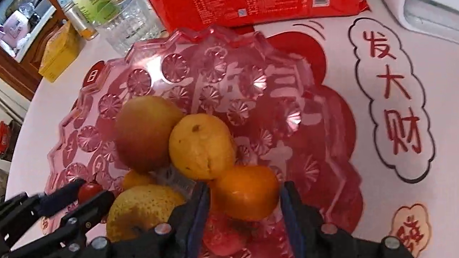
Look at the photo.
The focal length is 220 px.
Q: Tell me if the yellow pear seen at (200,145) would slide into a 10 cm opening without touching the sides. Yes or no?
A: Yes.
Q: Find which of the green-yellow pear seen at (140,209) and the apple seen at (143,135) lies farther from the camera.
A: The apple.
Q: Say the depth of the orange mandarin seen at (245,191). Round it.
A: 13 cm.
Q: Next, the distance between the small red tomato seen at (89,191) and the green-yellow pear seen at (140,209). Round it.
A: 6 cm.
